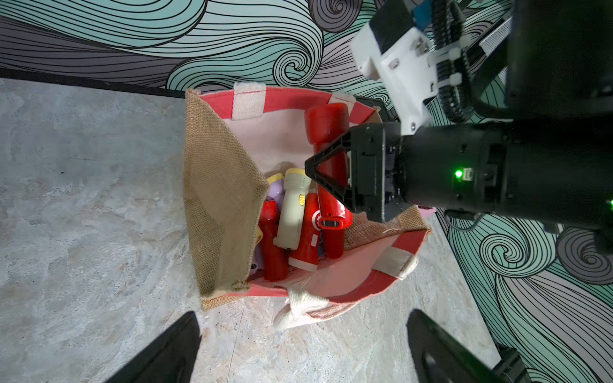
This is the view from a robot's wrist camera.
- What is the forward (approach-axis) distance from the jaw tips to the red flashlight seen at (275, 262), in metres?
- 0.196 m
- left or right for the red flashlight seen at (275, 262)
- left
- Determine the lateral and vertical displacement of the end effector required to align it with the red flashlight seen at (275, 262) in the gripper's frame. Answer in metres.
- left by 0.042 m and down by 0.155 m
